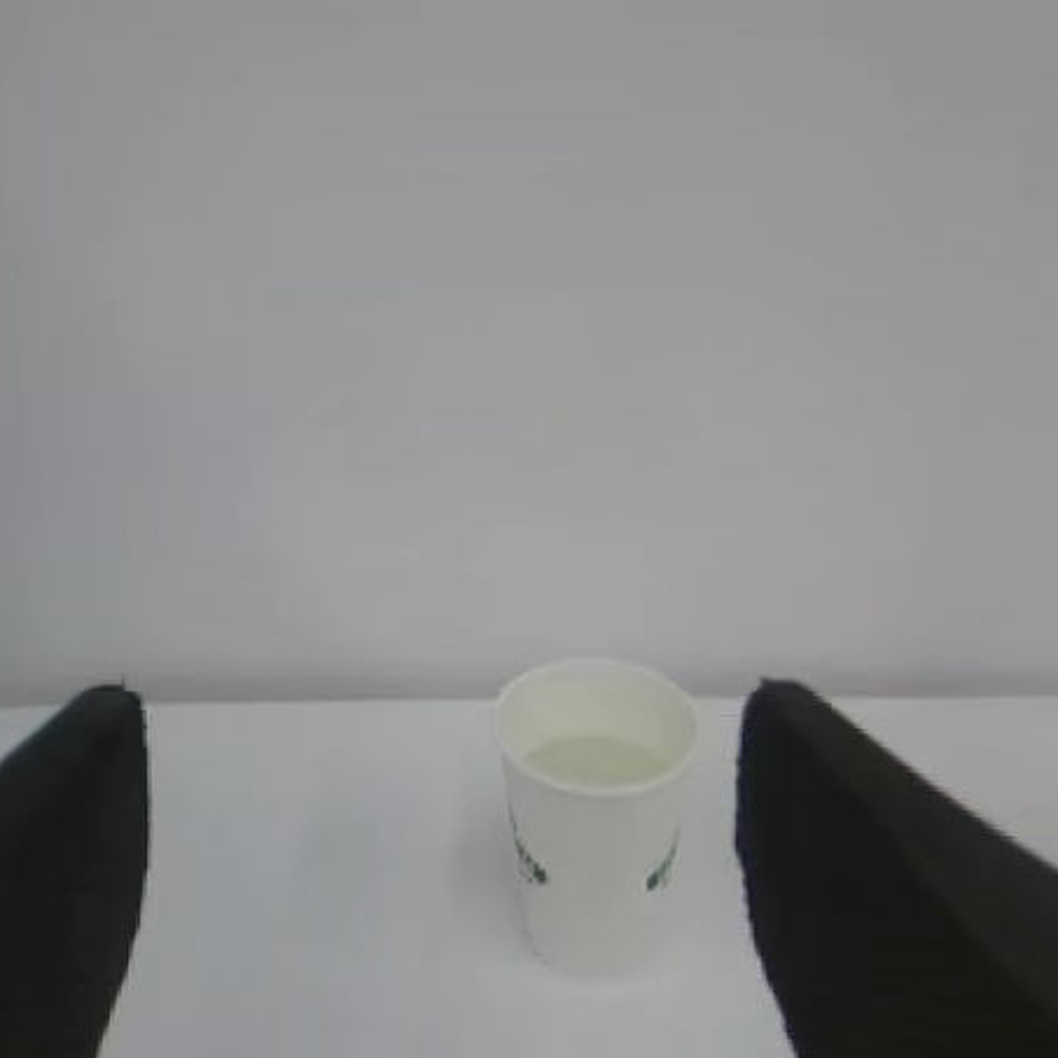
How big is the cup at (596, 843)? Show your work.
Real span ≈ 13.1 cm
Edges: (596, 659), (596, 977)
Span in the image = 977 - 659 = 318 px
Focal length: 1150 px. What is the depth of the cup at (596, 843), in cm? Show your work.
Depth = focal length * real span / span in the image = 1150 * 13.1 / 318 = 47.4 cm
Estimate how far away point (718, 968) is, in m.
0.491
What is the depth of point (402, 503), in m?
0.646
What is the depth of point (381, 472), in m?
0.638
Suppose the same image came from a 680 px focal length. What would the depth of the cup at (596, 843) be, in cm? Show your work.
Depth = focal length * real span / span in the image = 680 * 13.1 / 318 = 28.0 cm
